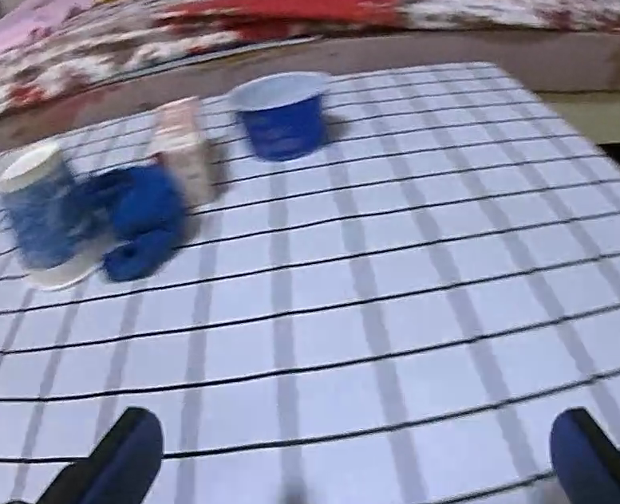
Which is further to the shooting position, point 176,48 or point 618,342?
point 176,48

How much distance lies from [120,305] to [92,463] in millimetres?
208

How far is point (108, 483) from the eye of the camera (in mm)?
82

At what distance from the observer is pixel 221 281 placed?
28.4 cm

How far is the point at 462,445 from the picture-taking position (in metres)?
0.18

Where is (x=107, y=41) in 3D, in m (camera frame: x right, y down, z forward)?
(-0.273, -0.280, 0.569)

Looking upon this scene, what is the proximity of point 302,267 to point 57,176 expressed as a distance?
162mm

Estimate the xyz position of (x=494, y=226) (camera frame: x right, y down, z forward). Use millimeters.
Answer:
(113, -17, 285)

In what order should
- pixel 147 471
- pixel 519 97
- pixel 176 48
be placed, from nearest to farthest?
pixel 147 471 < pixel 519 97 < pixel 176 48

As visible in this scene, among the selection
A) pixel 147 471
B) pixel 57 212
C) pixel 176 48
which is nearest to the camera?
pixel 147 471

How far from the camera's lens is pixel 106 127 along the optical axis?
0.53 meters

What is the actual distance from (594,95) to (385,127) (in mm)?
468

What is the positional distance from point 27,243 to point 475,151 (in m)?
0.33

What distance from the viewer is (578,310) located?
22.0cm

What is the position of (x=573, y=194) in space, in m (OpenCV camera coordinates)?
(0.180, -0.042, 0.300)

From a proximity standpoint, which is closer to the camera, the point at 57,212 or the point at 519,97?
the point at 57,212

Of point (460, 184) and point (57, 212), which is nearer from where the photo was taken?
point (57, 212)

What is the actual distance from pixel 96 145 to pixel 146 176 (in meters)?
0.24

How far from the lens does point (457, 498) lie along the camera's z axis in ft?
0.53

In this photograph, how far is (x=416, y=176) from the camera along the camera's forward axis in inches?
13.54

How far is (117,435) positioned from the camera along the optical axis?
9.4 centimetres

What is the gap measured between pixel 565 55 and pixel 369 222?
1.700ft

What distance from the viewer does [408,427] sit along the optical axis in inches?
7.48
